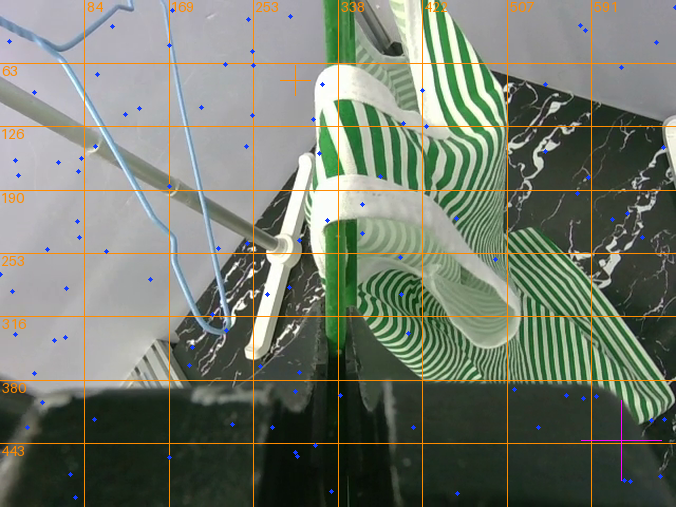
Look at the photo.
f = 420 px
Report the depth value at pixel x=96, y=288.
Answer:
69.7 cm
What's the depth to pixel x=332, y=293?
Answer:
10.9 cm
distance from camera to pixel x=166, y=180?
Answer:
50.6 cm
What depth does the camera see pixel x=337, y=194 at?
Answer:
11.2 cm
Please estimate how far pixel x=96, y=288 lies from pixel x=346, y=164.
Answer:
72.2 cm
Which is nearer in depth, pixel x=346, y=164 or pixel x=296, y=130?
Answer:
Pixel x=346, y=164
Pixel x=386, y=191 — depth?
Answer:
12.0 cm
